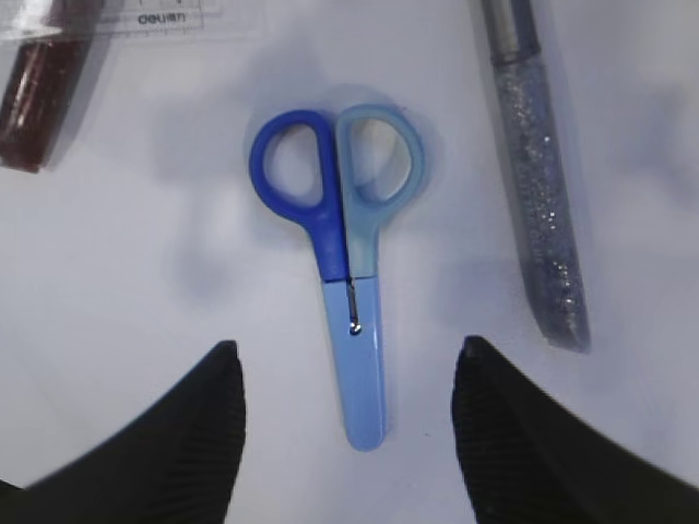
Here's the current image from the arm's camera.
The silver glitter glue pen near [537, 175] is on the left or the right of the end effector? That's right.
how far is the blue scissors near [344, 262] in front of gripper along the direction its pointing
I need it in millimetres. That'd be 54 mm.
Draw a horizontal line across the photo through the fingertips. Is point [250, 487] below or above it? Point [250, 487] appears below the fingertips in the photo.
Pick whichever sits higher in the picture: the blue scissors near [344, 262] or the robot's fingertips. In the picture, the blue scissors near [344, 262] appears higher than the robot's fingertips.
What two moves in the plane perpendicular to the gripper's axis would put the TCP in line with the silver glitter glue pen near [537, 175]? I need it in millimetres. It's 58 mm right and 25 mm up in the gripper's frame.
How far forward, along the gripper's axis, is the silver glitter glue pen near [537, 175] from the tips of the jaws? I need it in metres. 0.053 m more.
